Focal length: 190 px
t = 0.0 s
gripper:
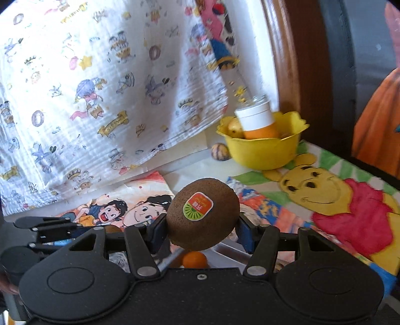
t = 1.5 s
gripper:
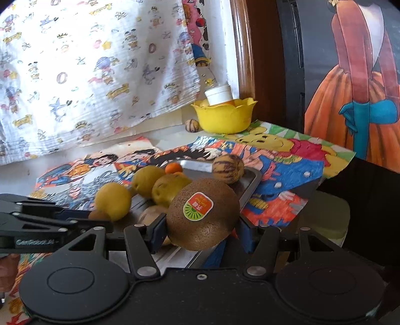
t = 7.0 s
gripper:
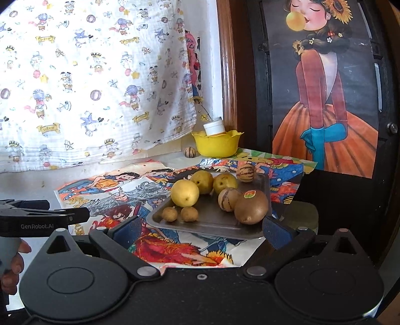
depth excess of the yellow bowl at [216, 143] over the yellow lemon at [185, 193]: 37 cm.
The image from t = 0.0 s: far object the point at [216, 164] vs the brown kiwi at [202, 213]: The point at [216, 164].
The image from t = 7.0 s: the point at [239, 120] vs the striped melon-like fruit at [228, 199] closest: The striped melon-like fruit at [228, 199].
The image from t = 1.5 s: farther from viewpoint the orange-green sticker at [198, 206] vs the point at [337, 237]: The point at [337, 237].
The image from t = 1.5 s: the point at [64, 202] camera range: 30 cm.
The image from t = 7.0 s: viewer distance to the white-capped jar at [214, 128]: 72 cm.
